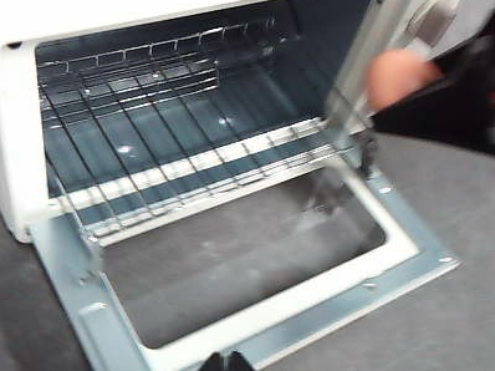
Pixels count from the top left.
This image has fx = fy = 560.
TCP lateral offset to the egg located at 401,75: right: 113 mm
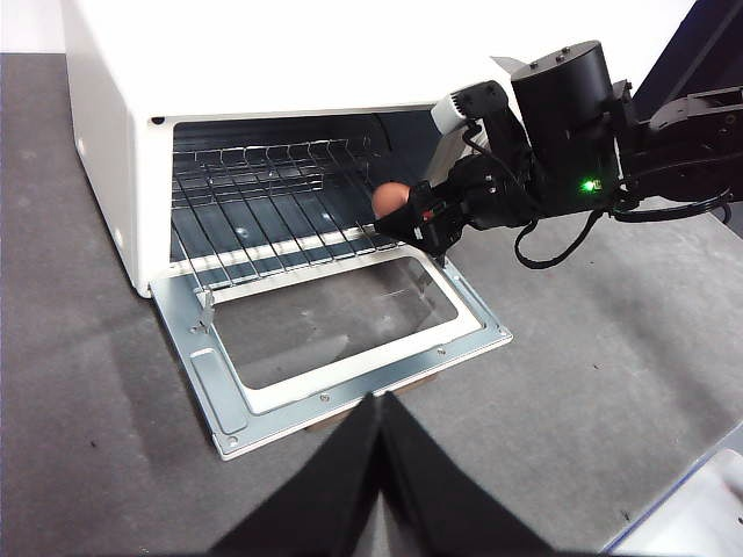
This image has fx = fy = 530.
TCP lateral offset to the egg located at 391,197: right: 10 mm
